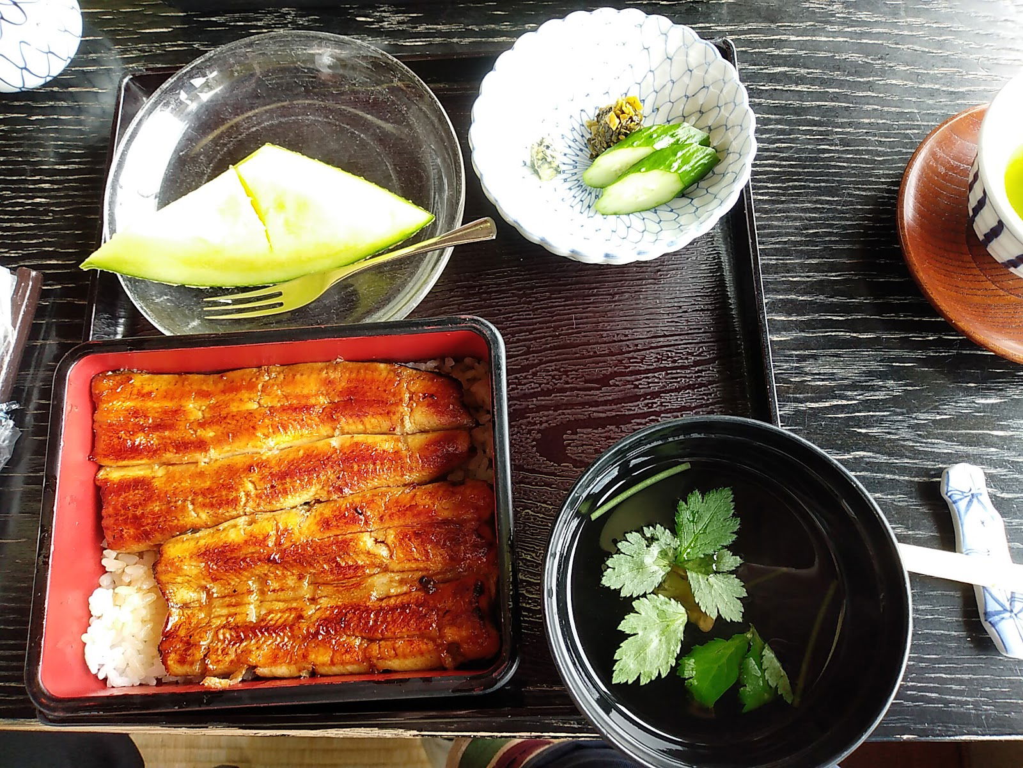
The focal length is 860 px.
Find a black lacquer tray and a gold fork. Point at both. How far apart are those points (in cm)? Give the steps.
Black lacquer tray: pixel (557, 392), depth: about 33.0 cm
Gold fork: pixel (327, 279), depth: about 33.6 cm
Difference across the image: about 10.0 cm
Depth difference = 33.6 - 33.0 = 0.6 cm
Straight-line distance = sqrt(difference across the image^2 + depth difference^2) = sqrt(10.0^2 + 0.6^2) = 10.0 cm
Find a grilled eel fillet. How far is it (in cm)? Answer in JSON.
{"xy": [264, 411], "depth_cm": 31.0}
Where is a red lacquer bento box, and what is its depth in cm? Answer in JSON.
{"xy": [83, 527], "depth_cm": 30.3}
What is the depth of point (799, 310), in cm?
33.8
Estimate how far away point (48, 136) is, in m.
0.369
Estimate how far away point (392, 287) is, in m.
0.336
